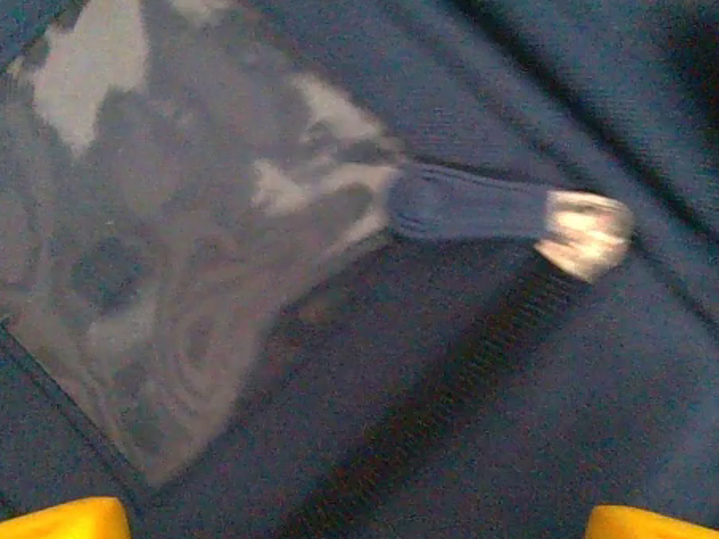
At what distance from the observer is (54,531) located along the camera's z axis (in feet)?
0.252

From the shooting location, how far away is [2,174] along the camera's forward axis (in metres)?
0.187

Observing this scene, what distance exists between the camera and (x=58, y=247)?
0.600 feet

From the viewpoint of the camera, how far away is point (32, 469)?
0.530 feet

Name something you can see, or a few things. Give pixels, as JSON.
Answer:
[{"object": "clear plastic window", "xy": [140, 271]}, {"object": "black webbing strip", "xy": [379, 469]}]

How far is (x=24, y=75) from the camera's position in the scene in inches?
7.79
